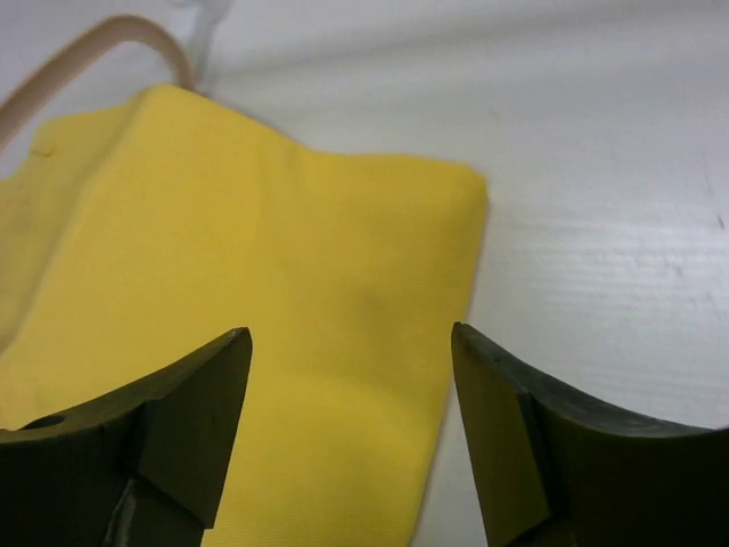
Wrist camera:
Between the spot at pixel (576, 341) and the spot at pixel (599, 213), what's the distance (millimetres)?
About 65 millimetres

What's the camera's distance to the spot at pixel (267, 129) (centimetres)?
About 31.5 centimetres

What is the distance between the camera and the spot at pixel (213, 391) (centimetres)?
About 11.3 centimetres

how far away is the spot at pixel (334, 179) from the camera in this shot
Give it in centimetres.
About 28.9 centimetres

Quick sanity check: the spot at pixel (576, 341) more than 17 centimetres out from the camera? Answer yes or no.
Yes

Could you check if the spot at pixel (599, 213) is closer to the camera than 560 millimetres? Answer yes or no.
Yes

